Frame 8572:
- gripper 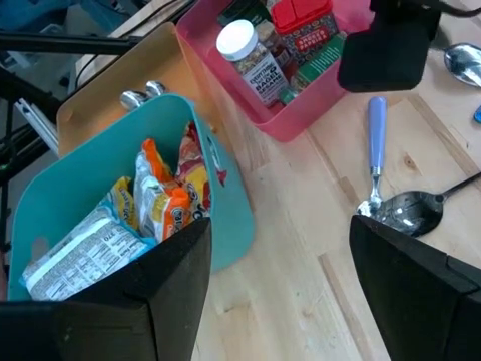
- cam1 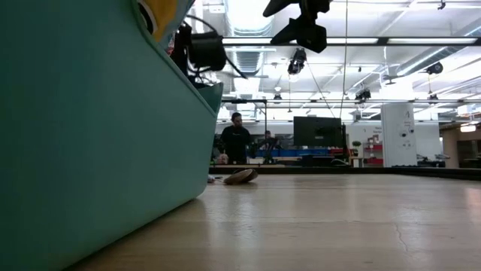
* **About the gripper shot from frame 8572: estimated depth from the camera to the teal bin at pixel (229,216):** 0.327 m
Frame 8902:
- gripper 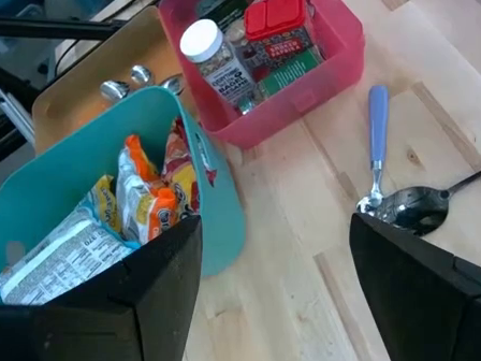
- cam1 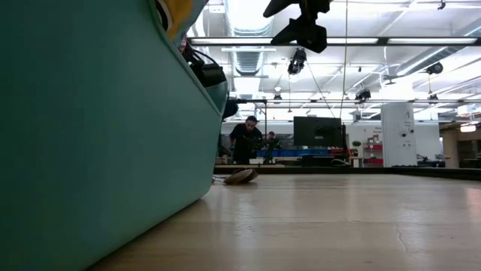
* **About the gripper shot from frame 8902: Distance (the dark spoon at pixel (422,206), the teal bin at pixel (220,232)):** 0.180 m
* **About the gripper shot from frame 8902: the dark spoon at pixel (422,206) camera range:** 0.297 m
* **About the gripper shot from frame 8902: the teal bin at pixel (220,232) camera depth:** 0.330 m
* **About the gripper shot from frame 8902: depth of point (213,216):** 0.313 m
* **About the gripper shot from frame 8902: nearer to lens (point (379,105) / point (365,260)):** Point (365,260)
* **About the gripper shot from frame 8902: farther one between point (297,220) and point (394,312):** Point (297,220)
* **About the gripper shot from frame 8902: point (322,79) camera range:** 0.354 m
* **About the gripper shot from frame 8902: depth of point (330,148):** 0.373 m
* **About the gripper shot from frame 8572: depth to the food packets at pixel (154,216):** 0.351 m
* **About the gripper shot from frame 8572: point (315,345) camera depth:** 0.316 m
